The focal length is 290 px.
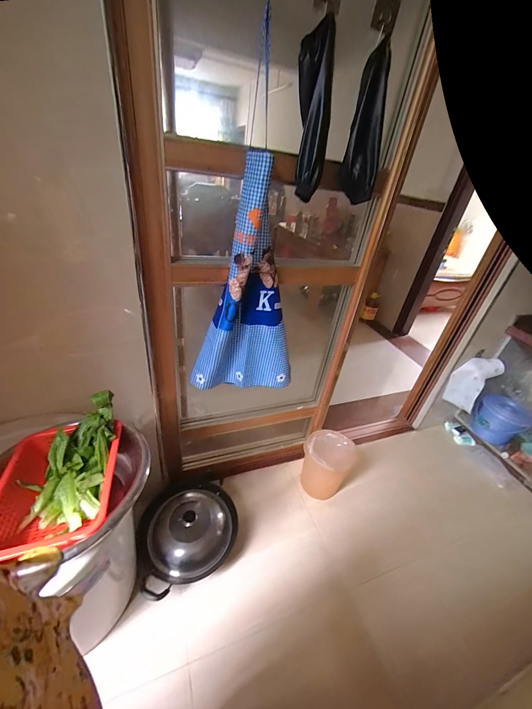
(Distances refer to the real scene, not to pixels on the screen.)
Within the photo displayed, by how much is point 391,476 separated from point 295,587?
0.724 m

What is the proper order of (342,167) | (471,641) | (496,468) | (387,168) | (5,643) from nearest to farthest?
1. (5,643)
2. (342,167)
3. (387,168)
4. (471,641)
5. (496,468)

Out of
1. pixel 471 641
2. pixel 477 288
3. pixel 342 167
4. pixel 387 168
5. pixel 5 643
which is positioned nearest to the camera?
pixel 5 643

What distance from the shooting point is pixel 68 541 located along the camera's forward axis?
0.506 metres

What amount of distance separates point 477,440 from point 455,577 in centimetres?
80.8

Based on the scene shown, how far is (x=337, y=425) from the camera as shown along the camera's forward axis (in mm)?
1712

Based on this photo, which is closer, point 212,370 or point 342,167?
point 342,167

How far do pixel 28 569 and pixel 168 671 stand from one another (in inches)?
39.15

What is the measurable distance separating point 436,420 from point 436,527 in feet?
2.155

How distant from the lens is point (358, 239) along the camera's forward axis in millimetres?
1041

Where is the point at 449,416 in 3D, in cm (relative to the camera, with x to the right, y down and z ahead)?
(118.5, 40.0, 186.9)

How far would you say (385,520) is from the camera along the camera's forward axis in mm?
1316

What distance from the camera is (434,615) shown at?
3.457 feet

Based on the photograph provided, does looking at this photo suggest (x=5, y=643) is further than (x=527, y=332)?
No

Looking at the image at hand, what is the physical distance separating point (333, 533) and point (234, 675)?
1.853ft

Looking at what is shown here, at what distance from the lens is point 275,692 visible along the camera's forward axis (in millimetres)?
850

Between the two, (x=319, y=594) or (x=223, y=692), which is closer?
(x=223, y=692)

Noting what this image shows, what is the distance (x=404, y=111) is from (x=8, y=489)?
136.1cm

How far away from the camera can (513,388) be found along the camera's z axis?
5.510 feet

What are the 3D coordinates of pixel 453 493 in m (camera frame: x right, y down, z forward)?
(0.965, 0.716, 1.493)

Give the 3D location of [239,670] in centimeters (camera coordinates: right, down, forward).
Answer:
(-8.0, 97.0, 88.7)

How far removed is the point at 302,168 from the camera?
73.3 centimetres

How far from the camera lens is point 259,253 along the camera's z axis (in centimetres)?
80.4
